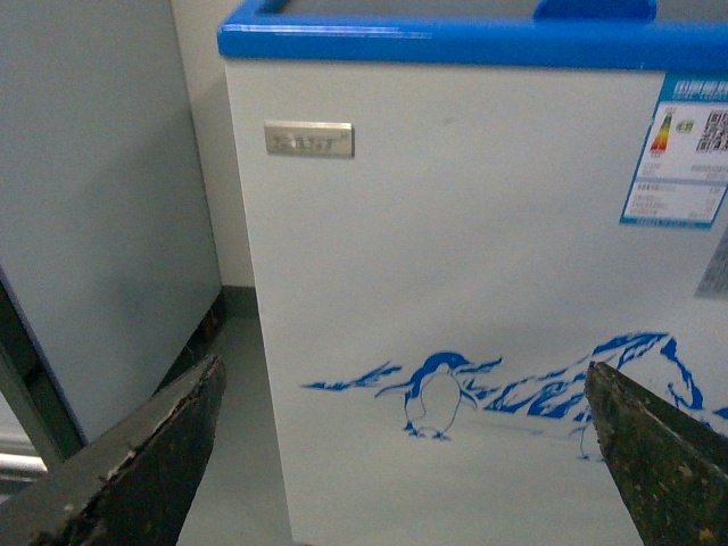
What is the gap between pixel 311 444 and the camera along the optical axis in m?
0.56

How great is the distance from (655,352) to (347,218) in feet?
0.98

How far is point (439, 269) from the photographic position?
395mm

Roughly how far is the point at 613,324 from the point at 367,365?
23.2 centimetres

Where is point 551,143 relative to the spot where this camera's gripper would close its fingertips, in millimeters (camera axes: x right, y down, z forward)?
(127, -119, 225)

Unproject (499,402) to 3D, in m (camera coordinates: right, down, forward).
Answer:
(0.140, 0.126, 0.465)

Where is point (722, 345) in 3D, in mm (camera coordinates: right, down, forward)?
(311, 57, 389)

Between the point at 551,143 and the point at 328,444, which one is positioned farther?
the point at 328,444

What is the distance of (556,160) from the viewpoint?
0.33 metres

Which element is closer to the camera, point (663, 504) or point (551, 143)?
point (663, 504)

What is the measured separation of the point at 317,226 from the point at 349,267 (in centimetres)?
4.7

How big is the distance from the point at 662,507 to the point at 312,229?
13.48 inches

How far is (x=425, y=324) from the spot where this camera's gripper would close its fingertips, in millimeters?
330

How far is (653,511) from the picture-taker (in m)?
0.08

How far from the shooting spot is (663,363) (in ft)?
1.34

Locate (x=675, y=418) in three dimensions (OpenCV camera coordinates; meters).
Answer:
(0.056, 0.025, 0.080)

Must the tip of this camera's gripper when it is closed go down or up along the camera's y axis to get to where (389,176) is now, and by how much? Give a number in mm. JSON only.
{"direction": "up", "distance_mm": 102}

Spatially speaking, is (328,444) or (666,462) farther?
(328,444)

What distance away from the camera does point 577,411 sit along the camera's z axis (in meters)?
0.46

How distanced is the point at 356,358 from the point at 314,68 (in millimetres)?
273

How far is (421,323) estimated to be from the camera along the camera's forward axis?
1.404 ft

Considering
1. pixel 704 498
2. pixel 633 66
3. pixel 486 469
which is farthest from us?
pixel 486 469

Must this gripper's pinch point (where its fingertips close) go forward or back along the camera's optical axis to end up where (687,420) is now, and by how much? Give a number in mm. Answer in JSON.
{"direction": "back", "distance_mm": 22}

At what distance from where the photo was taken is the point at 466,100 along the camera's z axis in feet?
1.05

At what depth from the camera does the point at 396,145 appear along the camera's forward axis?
34.6 centimetres

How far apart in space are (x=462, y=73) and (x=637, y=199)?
161 millimetres

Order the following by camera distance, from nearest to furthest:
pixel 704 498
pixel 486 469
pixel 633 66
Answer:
pixel 704 498
pixel 633 66
pixel 486 469
